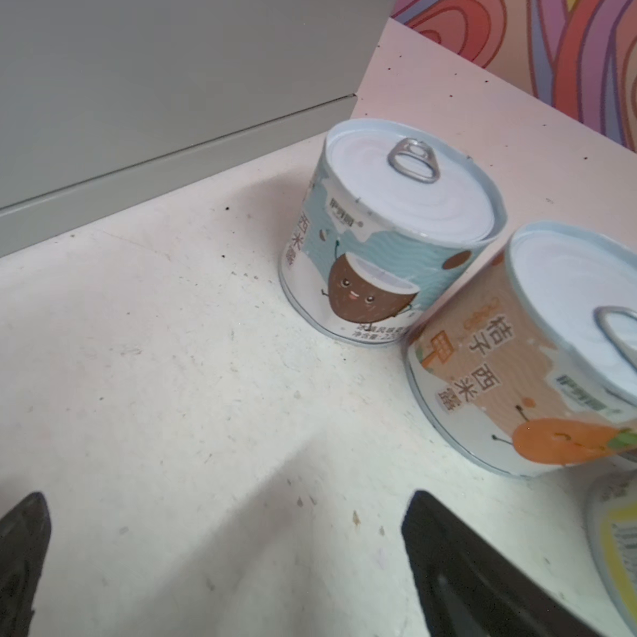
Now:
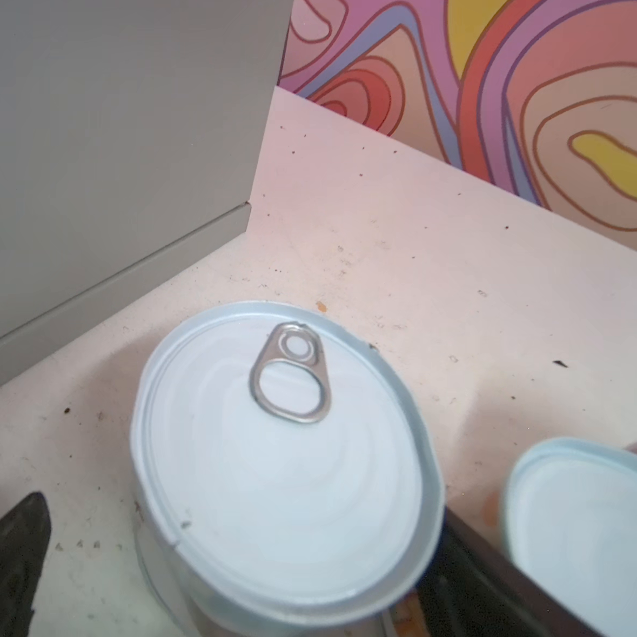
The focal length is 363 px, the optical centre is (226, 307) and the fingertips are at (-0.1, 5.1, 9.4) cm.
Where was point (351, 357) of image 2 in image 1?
[451, 164]
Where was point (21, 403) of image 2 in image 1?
[197, 199]
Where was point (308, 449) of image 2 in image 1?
[425, 192]
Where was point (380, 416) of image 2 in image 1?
[470, 190]
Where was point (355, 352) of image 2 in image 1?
[454, 163]
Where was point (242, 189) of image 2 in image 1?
[352, 81]
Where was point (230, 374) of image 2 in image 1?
[375, 154]
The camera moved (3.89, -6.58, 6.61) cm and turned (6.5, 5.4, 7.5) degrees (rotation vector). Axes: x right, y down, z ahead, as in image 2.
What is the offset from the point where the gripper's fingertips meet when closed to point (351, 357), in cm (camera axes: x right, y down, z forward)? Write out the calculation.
Same point in image 1: (451, 164)
Lens distortion: small, but non-square pixels can throw off triangulation
Depth by eye ≈ 10.7 cm
Right of the camera = (x - centre x) × depth / focal length = (351 - 226) × 10.7 / 363 = 3.7 cm
Down from the camera = (y - centre y) × depth / focal length = (357 - 307) × 10.7 / 363 = 1.5 cm
From the fingertips = (right, down, depth) - fingertips = (3.7, 1.5, 10.7) - (-0.1, 5.1, 9.4) = (3.8, -3.6, 1.3) cm
Between the fingers? no
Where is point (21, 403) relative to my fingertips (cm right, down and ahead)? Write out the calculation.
Same point in image 1: (197, 199)
Lens distortion: small, but non-square pixels can throw off triangulation
Depth by eye ≈ 14.4 cm
Right of the camera ≈ -8.2 cm
Down from the camera ≈ 3.5 cm
From the fingertips = (right, down, depth) - fingertips = (-8.2, 3.5, 14.4) - (-0.1, 5.1, 9.4) = (-8.1, -1.6, 5.0) cm
Between the fingers? no
